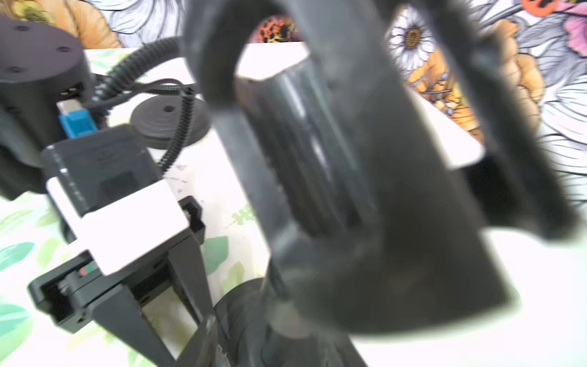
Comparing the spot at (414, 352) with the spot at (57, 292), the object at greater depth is the spot at (414, 352).
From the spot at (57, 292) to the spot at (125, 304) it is 3.8cm.
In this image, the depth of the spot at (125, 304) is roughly 12.4cm.
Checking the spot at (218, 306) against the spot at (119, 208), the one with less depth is the spot at (119, 208).
